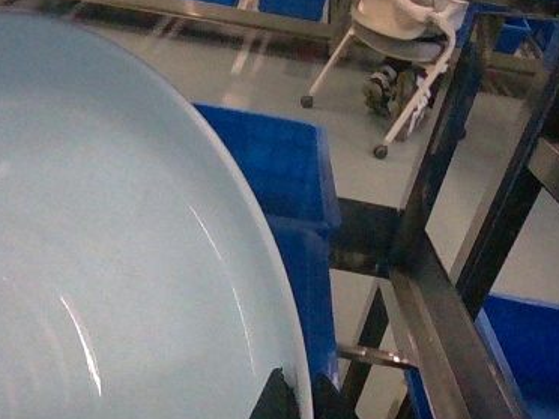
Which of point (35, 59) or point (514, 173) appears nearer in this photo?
point (35, 59)

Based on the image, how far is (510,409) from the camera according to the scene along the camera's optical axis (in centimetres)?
54.6

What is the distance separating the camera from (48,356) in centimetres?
12.0

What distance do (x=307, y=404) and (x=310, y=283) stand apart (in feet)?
1.06

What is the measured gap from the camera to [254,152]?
90.4 cm

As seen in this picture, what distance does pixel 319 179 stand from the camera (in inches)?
25.56

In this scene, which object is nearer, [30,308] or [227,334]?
[227,334]

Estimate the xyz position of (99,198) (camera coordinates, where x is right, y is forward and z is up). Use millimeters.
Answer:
(-37, 122, 2)

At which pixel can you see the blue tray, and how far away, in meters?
[310, 286], 0.402 meters

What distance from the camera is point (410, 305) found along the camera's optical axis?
78.7 centimetres

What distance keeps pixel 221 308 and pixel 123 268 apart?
27 millimetres

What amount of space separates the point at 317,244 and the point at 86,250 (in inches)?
13.38

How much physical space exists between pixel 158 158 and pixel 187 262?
21 millimetres

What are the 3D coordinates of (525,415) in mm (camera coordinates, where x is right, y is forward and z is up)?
(218, 539, -185)

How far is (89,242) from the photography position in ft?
0.40

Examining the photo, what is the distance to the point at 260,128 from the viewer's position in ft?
2.93

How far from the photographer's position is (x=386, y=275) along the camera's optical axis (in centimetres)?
87.0

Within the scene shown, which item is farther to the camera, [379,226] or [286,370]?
[379,226]
